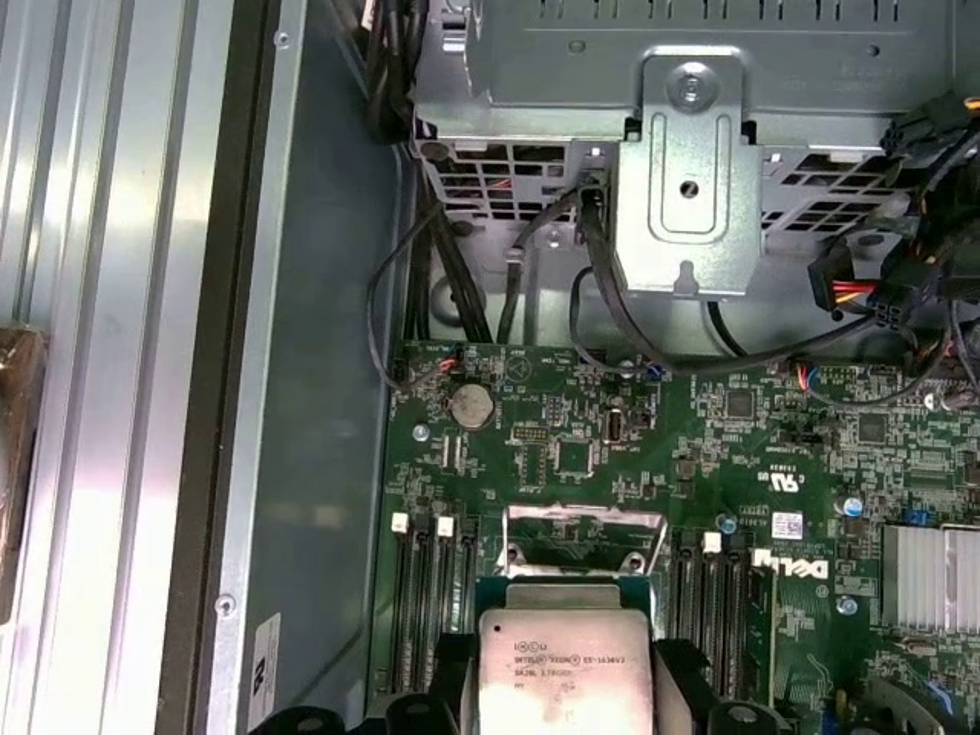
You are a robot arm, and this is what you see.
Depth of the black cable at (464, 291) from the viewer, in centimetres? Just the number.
29.7
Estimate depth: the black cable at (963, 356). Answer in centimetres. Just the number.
26.1
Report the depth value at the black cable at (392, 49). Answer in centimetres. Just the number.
19.7
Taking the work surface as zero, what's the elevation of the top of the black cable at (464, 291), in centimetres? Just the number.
3.5
